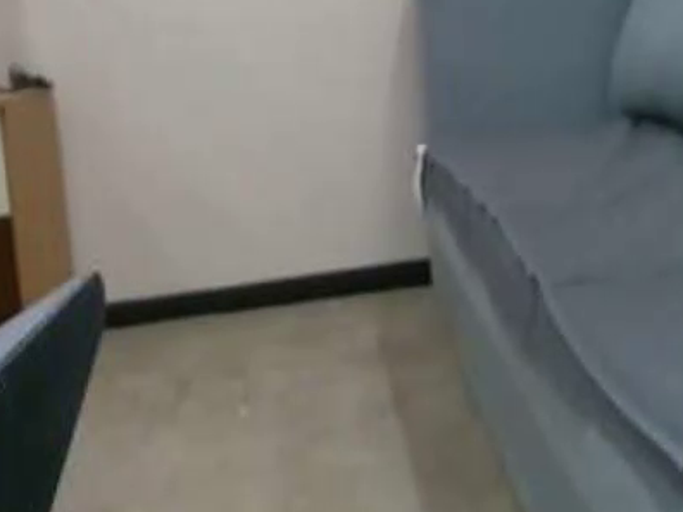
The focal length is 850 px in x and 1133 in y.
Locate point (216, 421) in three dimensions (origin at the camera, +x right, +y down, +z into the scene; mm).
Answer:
(-214, 213, 1502)

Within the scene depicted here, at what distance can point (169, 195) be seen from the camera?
1.96 meters

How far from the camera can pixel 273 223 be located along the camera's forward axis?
198.6 centimetres

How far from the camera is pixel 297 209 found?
198.3 centimetres

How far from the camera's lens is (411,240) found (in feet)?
6.60

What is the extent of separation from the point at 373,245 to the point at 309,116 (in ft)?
0.90

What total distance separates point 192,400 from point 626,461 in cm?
109.6

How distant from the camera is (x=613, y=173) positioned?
1193 millimetres

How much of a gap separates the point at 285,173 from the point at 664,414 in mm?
1465

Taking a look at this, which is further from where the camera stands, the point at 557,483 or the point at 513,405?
the point at 513,405

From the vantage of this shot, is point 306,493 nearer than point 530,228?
No

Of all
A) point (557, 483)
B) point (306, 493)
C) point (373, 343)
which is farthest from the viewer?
point (373, 343)

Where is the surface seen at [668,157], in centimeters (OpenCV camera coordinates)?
(49.4, -11.2, 125.3)

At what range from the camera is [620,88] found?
5.365ft

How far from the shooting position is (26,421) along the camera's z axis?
0.345ft

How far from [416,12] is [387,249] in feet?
1.38

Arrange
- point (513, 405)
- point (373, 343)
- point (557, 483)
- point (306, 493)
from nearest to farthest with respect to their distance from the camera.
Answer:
point (557, 483), point (513, 405), point (306, 493), point (373, 343)

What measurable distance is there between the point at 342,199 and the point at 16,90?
28.77 inches

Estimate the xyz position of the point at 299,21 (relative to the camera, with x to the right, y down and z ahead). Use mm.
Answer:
(-93, -402, 1914)

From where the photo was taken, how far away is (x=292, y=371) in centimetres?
166.4

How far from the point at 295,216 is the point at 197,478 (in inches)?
29.36

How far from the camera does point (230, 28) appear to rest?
1.91 metres
